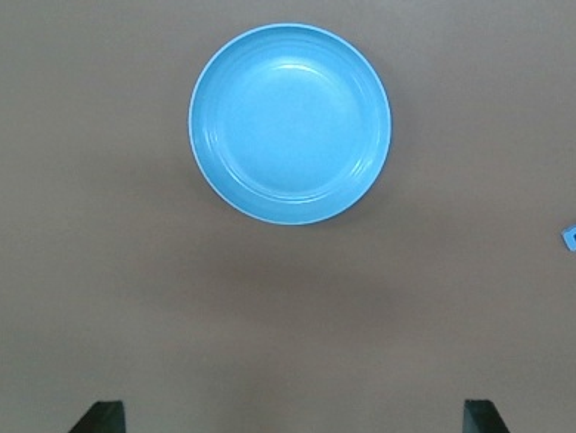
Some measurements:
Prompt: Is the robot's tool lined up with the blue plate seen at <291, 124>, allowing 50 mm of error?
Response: Nope

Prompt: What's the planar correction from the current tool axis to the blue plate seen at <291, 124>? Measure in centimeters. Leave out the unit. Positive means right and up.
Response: [-3.1, 9.7]

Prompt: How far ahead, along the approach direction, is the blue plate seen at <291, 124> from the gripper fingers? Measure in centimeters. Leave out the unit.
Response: 42.3

